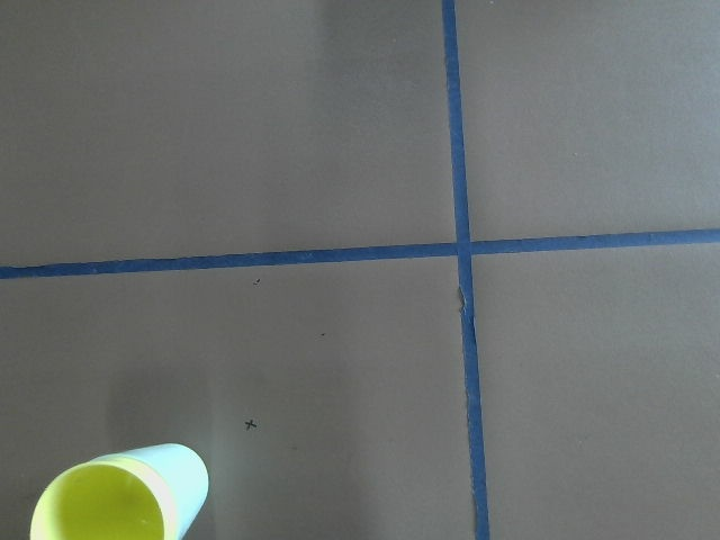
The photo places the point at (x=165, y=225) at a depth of 16.0in.
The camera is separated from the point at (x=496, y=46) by 16.2in.
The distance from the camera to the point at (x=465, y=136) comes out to 15.9in.
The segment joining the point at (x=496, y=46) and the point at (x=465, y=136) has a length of 3.1in.
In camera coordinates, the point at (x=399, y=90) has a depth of 16.2in.
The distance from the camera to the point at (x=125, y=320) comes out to 15.7in.
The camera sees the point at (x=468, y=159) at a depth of 15.8in.
